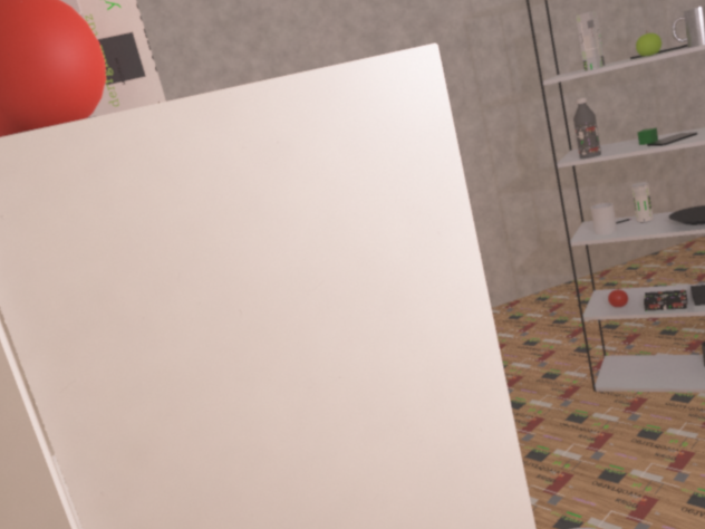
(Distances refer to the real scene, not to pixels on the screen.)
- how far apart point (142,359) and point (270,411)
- 7.5 centimetres
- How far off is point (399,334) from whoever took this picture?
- 39.3 centimetres
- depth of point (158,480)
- 32.2 centimetres
